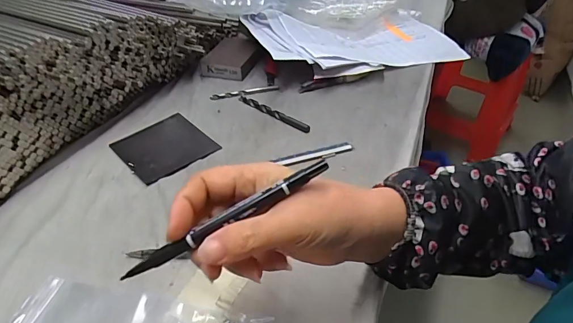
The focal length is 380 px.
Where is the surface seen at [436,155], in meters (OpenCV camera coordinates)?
(0.554, -0.022, 1.404)

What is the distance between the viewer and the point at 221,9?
0.570 meters

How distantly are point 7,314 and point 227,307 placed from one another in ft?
0.577

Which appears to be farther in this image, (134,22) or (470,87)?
(470,87)

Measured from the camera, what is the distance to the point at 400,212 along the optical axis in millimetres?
246

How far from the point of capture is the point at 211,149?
460mm

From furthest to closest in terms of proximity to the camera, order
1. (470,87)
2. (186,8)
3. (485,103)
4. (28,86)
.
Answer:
(470,87), (485,103), (186,8), (28,86)

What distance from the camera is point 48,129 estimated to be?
0.435 metres

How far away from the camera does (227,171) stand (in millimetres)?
231

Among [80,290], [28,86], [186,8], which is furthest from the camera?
[186,8]

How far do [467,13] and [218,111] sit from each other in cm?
94.9

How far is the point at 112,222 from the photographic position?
379mm

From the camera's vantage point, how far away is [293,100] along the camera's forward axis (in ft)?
1.777

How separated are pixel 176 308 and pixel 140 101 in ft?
1.108

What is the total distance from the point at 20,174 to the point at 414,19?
690mm

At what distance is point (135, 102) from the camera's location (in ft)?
1.776

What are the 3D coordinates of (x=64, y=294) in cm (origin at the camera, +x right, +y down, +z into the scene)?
(-18.5, 11.1, 31.6)

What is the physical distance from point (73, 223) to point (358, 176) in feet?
0.986

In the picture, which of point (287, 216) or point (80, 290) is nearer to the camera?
point (287, 216)

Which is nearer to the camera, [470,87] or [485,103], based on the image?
[485,103]

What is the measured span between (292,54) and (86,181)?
0.314 metres

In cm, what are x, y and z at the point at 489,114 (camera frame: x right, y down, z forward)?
(79.6, -18.4, 149.2)

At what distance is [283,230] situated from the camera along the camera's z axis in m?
0.212
